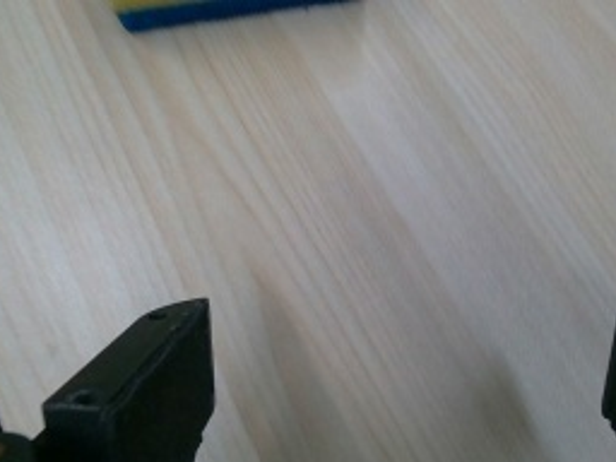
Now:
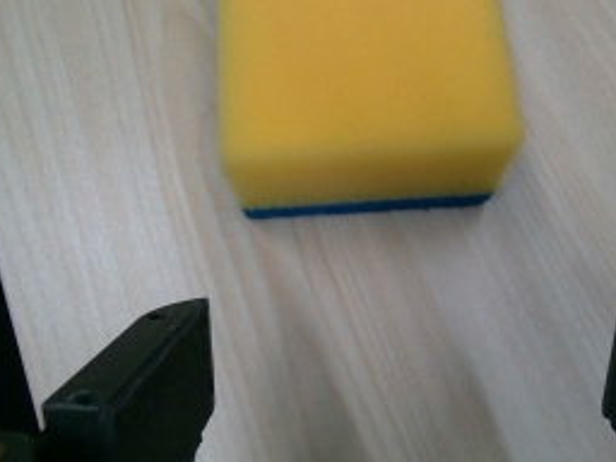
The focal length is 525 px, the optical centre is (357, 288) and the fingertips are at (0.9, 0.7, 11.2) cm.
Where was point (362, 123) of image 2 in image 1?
out of view
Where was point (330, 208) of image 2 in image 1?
[208, 9]
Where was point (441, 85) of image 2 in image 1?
out of view
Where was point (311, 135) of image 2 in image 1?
out of view
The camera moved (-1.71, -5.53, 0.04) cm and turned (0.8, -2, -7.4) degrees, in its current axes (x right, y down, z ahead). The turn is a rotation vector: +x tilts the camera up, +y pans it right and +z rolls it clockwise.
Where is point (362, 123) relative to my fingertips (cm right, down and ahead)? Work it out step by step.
Same point in image 1: out of view, so can't triangulate
Depth by eye ~ 11.8 cm
Right of the camera = (x - centre x) * depth / focal length = (362 - 357) * 11.8 / 525 = 0.1 cm
Down from the camera = (y - centre y) * depth / focal length = (123 - 288) * 11.8 / 525 = -3.7 cm
From the fingertips = (right, down, depth) - fingertips = (0.1, -3.7, 11.8) - (0.9, 0.7, 11.2) = (-0.8, -4.4, 0.6) cm
If I closed now, would that point be between the fingertips? no
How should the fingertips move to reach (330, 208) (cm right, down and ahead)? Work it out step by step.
Same point in image 1: (208, 9)
Lens distortion: small
Corrected for the turn = (208, 9) rotated by (-0.8, 2, 7.4) degrees = (265, 5)
Shift in y = 5 - 208 = -203 px
Pixels from centre = 5 - 288 = -283 px
Depth = (focal length * move down - pixels from centre * move ahead) / shift = (525 * (-5.53) - (-283) * 0.04) / (-203) = (-2903.25 - (-11.32)) / (-203) = -2891.93 / (-203) = 14.2 cm
Right of the camera = (x - centre x) * depth / focal length = (330 - 357) * 14.2 / 525 = -0.7 cm
Down from the camera = (y - centre y) * depth / focal length = (208 - 288) * 14.2 / 525 = -2.2 cm
From the fingertips = (right, down, depth) - fingertips = (-0.7, -2.2, 14.2) - (0.9, 0.7, 11.2) = (-1.6, -2.9, 3.0) cm
If I closed now, would that point be between the fingertips? no
